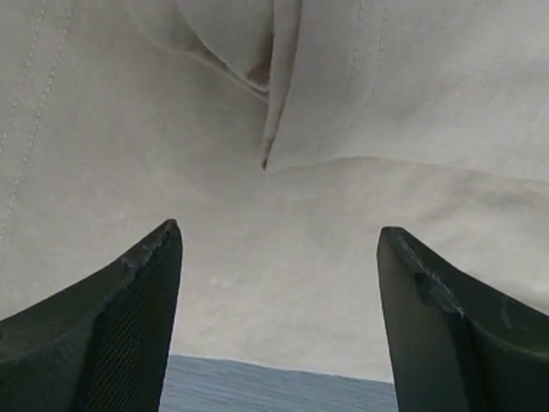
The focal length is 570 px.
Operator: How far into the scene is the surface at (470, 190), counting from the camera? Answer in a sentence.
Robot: From the lens, the surface at (470, 190) is about 20.0 centimetres away.
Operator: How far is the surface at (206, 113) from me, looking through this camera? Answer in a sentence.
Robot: Relative to the camera, the surface at (206, 113) sits at a depth of 17.0 centimetres.
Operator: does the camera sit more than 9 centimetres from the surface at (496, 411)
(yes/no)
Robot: no
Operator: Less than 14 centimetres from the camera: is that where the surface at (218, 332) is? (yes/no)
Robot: no
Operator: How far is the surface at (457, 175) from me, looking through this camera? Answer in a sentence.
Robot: The surface at (457, 175) is at a depth of 19.6 centimetres.
